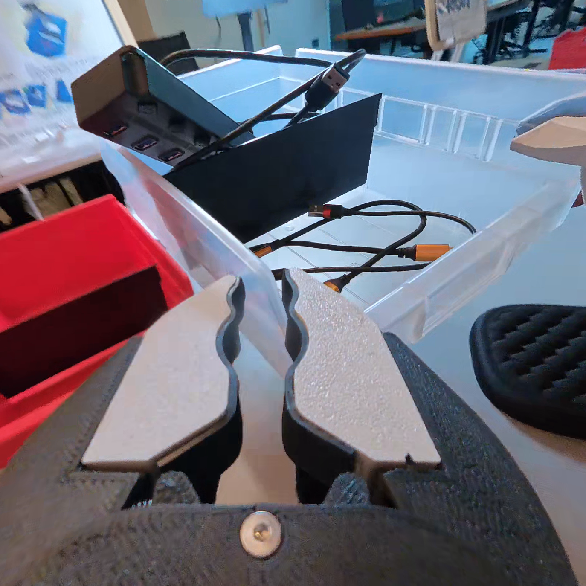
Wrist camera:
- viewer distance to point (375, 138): 30 centimeters
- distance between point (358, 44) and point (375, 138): 366 centimeters
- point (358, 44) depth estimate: 324 centimeters
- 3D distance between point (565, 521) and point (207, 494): 22 centimeters
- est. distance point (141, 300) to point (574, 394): 38 centimeters
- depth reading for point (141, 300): 36 centimeters
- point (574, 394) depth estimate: 26 centimeters
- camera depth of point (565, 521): 22 centimeters
